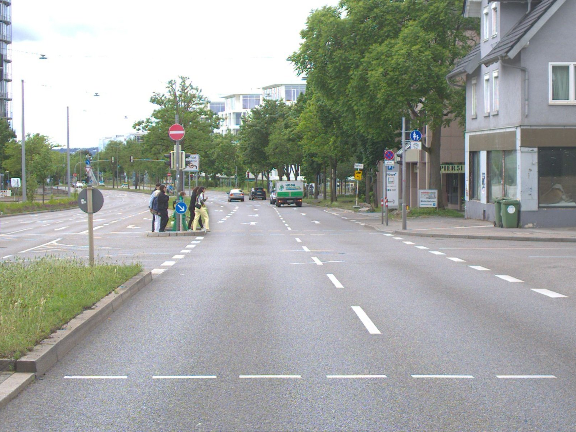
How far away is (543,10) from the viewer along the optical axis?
46298mm

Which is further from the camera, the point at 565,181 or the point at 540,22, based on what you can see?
the point at 565,181

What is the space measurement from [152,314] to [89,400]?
6.02 meters

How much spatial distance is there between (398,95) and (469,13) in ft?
16.6

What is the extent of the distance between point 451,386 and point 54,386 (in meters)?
3.12

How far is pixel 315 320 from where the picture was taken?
14425 mm

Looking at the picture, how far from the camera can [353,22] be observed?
60.5 m

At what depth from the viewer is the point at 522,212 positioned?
43647 mm

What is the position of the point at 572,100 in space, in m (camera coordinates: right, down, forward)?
(10.06, -4.04, 43.67)

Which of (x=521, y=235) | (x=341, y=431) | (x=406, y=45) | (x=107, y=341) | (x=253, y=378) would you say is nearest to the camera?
(x=341, y=431)

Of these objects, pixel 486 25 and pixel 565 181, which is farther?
pixel 486 25

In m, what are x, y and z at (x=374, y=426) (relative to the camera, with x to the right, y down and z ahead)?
(0.57, 1.38, 8.13)

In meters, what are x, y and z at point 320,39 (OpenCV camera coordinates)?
(1.64, -8.92, 62.54)

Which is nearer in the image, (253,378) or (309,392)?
(309,392)

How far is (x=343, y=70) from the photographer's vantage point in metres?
61.3

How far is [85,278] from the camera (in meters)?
16.8

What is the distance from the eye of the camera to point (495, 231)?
135 feet

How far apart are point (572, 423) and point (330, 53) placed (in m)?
54.4

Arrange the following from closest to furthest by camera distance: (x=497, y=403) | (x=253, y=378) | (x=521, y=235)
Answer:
(x=497, y=403)
(x=253, y=378)
(x=521, y=235)

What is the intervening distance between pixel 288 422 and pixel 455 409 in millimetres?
1285

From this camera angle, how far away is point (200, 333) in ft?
42.9

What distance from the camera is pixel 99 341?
40.9ft

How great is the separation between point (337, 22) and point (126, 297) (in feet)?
152
